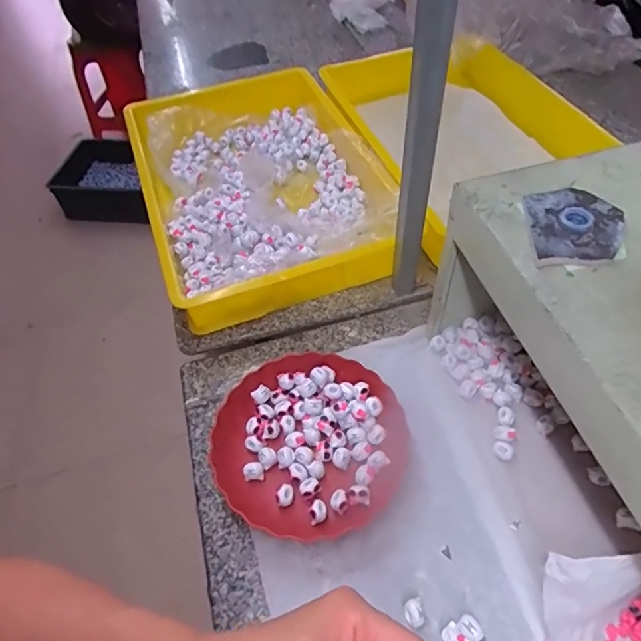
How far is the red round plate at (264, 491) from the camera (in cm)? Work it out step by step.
Opposite edges: (210, 446), (409, 446)
True span ≈ 26.2 cm
Apparent span = 409 − 210 = 199 px
Focal length ≈ 480 px
Depth = focal length × true span / apparent span = 480 × 26.2 / 199 = 63.2 cm
